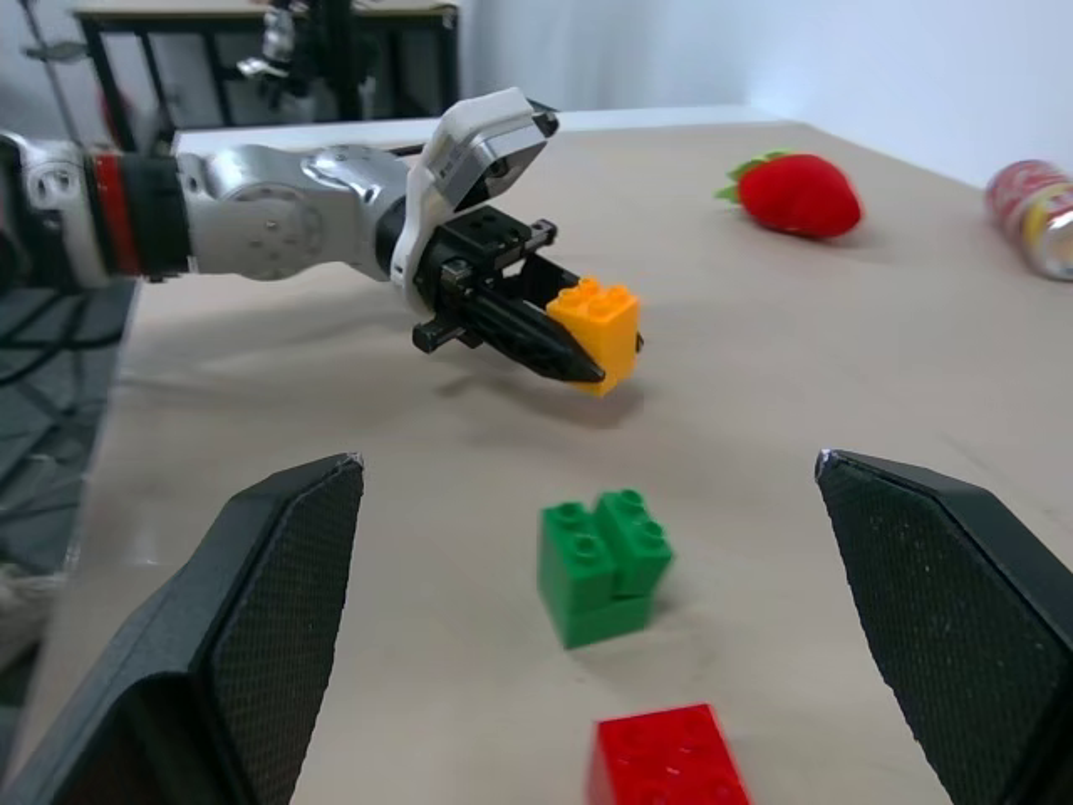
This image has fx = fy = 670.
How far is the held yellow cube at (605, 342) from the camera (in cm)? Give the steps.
Physical span: about 5.0 cm
Edges: (583, 279), (620, 382)
Span in pixels = sqrt((620 - 583)^2 + (382 - 279)^2) = 109 px
Depth = focal length * physical span / span in pixels = 670 * 5.0 / 109 = 30.7 cm
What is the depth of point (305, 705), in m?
0.075
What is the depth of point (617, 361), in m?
0.303
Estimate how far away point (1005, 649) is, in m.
0.063
